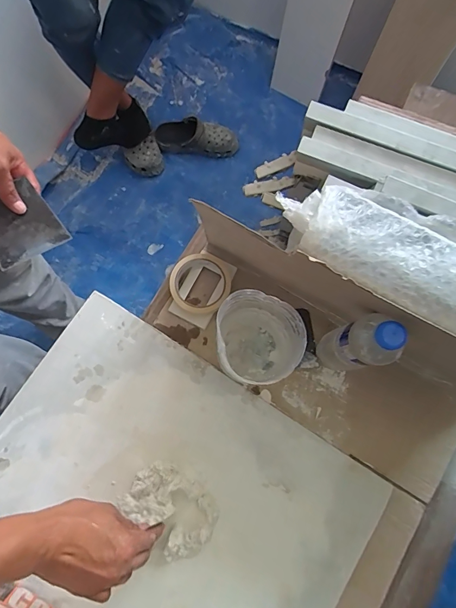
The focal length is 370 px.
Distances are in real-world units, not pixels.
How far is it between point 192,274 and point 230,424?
0.256 meters

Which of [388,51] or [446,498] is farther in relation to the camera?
[388,51]

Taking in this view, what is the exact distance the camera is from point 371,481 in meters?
0.562

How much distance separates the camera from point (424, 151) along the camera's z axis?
0.448 m

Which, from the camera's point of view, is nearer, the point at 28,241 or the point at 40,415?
the point at 28,241

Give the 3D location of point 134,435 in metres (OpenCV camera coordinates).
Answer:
(-0.145, 0.205, 0.581)

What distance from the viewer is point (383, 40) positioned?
113.5cm

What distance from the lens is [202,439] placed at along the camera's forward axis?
1.903ft

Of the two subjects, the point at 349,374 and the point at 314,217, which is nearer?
the point at 314,217

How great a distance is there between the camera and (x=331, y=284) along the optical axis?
42.4cm

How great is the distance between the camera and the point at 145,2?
0.809m

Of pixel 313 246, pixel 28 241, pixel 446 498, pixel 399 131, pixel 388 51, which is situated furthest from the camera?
pixel 388 51

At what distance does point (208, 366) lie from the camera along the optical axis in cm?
60.4

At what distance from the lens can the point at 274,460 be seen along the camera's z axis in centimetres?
57.4

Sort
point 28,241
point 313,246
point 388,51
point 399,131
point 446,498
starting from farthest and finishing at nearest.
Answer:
1. point 388,51
2. point 446,498
3. point 28,241
4. point 399,131
5. point 313,246

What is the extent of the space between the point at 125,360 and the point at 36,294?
398mm

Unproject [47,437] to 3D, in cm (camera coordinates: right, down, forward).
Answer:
(-28.1, 20.8, 58.2)

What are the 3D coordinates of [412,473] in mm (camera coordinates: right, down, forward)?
(288, 264, 582)

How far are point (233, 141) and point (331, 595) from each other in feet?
3.954

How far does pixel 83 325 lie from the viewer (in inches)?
24.11

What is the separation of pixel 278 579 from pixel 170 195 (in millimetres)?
1063

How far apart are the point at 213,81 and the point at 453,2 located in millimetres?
745

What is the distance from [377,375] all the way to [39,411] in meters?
0.545
